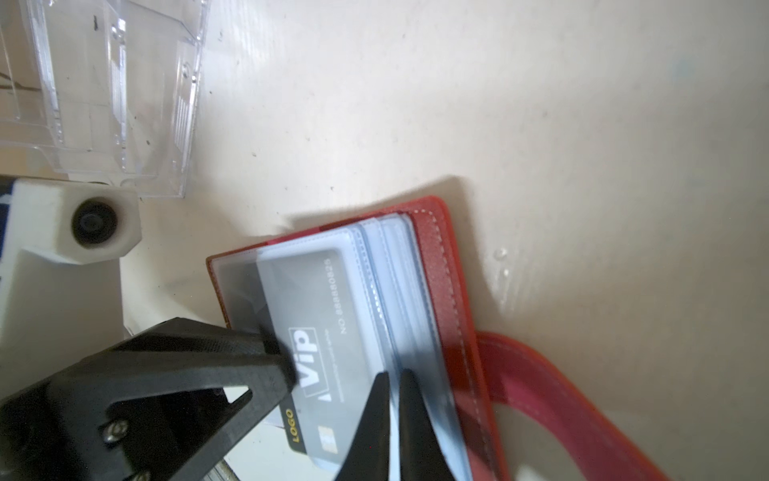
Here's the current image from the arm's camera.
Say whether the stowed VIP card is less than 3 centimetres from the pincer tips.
No
